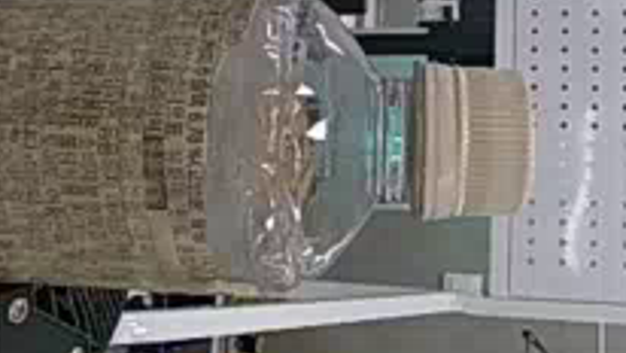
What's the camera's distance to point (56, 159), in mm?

110 millimetres

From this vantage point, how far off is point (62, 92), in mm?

109 millimetres

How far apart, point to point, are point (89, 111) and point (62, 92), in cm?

0.6 centimetres

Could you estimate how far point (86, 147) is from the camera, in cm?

10.9 centimetres

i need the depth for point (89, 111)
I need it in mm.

108 millimetres

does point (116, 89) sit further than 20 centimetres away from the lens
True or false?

False

